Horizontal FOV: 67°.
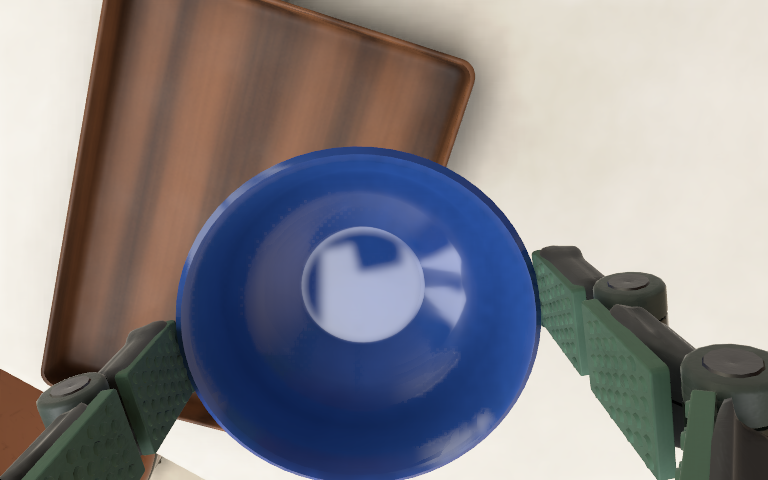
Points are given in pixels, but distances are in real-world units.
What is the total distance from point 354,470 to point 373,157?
0.10m

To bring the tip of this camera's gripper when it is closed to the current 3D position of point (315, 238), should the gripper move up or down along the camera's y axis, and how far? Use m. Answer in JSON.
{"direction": "up", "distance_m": 0.029}

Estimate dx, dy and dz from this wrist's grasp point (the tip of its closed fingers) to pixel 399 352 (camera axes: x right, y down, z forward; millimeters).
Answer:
(13, 14, 49)

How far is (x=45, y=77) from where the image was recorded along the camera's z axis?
0.34m

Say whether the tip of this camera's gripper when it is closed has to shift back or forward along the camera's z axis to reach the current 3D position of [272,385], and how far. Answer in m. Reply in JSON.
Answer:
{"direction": "forward", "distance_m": 0.038}

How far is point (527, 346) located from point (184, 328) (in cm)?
10.4

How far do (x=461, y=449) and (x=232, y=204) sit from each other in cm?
10.5

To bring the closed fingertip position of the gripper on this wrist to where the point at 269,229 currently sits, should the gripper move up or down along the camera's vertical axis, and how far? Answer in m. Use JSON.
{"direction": "up", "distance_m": 0.032}

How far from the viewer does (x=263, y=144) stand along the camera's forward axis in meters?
0.35

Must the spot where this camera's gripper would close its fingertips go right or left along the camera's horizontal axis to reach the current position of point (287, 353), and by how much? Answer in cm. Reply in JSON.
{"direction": "left", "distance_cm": 2.8}

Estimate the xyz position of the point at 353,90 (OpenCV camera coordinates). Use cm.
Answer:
(-1.8, -8.7, 34.1)

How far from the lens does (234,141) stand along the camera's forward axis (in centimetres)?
34.8

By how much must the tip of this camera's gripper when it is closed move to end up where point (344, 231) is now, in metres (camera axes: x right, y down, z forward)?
(-0.007, -0.031, 0.039)

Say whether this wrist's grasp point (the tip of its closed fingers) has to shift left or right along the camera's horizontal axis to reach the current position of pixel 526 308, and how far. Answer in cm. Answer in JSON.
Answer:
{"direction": "right", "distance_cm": 5.1}

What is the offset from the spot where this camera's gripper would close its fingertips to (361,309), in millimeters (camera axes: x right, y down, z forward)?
(-1, -3, 47)

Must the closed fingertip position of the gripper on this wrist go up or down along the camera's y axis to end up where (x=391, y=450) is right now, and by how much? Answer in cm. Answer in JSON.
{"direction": "down", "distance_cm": 4.3}

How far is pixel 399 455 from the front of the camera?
0.638ft

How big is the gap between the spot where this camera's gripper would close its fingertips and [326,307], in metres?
0.05

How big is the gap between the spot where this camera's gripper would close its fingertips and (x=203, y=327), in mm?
51

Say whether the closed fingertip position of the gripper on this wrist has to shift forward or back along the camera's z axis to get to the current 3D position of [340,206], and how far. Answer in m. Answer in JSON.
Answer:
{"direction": "forward", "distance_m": 0.032}
